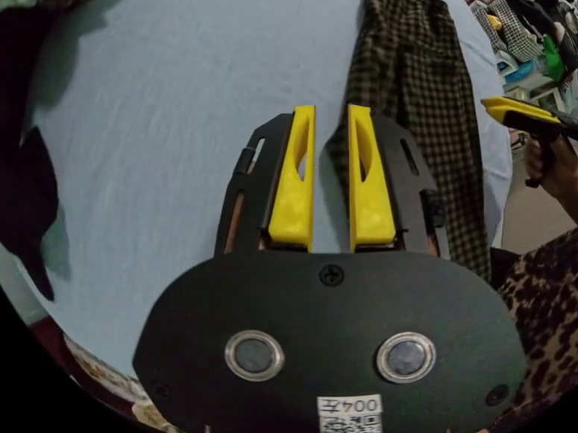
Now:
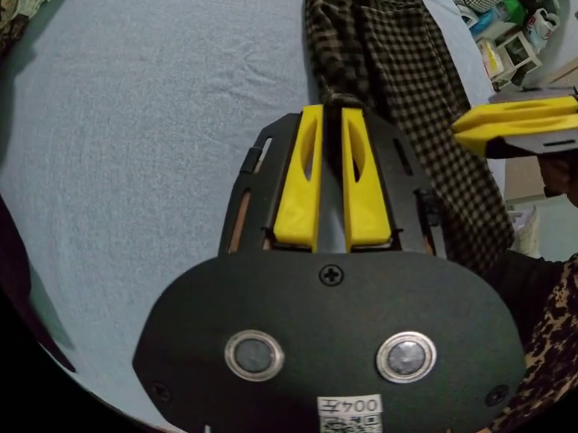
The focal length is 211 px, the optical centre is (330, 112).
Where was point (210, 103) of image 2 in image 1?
[267, 112]
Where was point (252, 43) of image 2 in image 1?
[308, 68]
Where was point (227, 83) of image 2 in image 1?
[284, 98]
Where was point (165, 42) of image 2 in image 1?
[236, 50]
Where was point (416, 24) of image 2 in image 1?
[450, 74]
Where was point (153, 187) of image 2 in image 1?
[207, 167]
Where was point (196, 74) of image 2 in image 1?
[259, 84]
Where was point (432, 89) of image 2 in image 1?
[450, 135]
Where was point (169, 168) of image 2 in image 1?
[224, 155]
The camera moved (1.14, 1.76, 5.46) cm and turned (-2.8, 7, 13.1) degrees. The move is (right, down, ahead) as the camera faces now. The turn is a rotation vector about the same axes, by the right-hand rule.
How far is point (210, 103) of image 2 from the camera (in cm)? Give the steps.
Same point in image 1: (267, 112)
Lens distortion: too large to triangulate
Estimated depth ≈ 19.2 cm
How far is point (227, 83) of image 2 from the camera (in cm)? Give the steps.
Same point in image 1: (284, 98)
Lens distortion: too large to triangulate
Estimated depth ≈ 20.7 cm
